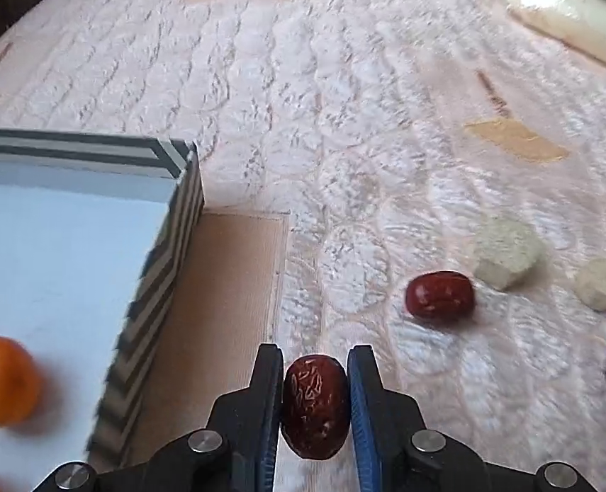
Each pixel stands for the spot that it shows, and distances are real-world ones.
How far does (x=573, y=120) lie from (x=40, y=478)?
378mm

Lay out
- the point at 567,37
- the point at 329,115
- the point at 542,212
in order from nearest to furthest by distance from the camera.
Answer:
the point at 542,212 → the point at 329,115 → the point at 567,37

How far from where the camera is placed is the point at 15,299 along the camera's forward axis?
15.2cm

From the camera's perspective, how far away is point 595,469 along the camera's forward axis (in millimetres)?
128

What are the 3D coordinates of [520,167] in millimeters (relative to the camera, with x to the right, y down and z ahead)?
(128, -47, 231)

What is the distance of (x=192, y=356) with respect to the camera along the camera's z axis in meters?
0.149

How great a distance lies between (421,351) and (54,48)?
0.336 meters

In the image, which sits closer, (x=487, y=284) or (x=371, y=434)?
(x=371, y=434)

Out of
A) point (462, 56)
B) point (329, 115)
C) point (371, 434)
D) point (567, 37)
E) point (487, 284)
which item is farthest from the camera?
point (567, 37)

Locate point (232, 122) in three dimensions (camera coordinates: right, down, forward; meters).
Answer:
(-0.038, -0.067, 0.228)

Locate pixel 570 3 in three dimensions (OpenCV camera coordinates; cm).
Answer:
(26.2, -24.3, 32.2)

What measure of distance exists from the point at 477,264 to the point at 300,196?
0.084 metres

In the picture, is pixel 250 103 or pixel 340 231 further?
pixel 250 103

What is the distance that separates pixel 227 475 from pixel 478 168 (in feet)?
0.681

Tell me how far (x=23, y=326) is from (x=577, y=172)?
310 mm

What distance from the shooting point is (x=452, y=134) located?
0.241m

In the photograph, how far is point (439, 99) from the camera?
263 mm

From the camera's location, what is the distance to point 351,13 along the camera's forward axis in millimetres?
334

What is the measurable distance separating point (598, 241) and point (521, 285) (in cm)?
7.2

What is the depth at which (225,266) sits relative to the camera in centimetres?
17.3

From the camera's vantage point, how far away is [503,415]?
0.143m

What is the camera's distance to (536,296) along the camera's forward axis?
17.7cm

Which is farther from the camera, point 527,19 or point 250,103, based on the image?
point 527,19
